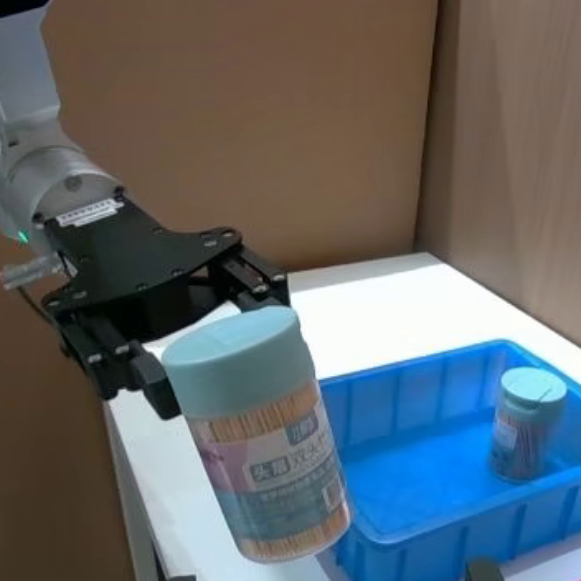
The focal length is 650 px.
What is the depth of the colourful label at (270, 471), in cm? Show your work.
Real span ≈ 4.4 cm
Edges: (213, 486), (336, 454)
Span in the image = √((336 − 213)² + (486 − 454)²) = 127 px
Depth = focal length × real span ÷ span in the image = 650 × 4.4 ÷ 127 = 22.5 cm
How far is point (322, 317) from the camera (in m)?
0.766
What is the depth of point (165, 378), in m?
0.221
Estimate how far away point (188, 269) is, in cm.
26.6
